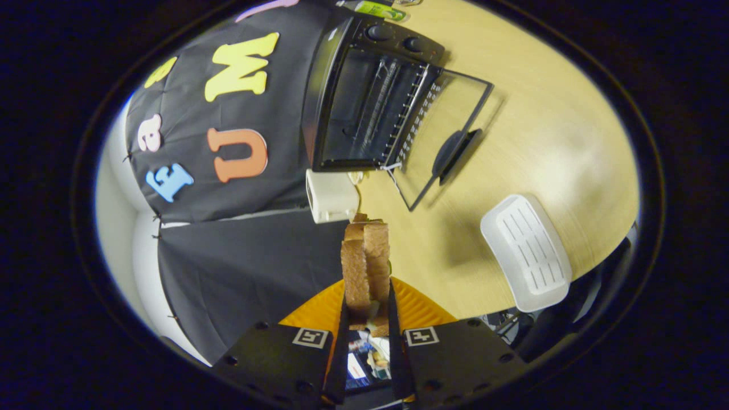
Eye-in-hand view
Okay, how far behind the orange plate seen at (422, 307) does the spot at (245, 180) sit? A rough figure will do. 25 inches
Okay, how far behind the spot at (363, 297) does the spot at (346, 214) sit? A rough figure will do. 20 inches
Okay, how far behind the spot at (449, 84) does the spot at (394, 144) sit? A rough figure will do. 5 inches
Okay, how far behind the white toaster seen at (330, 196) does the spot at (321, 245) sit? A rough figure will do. 13 inches
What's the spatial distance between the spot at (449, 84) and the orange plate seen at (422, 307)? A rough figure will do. 13 inches
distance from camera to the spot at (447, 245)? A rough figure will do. 11 inches
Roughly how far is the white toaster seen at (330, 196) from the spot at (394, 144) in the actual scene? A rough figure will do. 11 inches
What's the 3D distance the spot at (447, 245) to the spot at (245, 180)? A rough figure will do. 34 inches
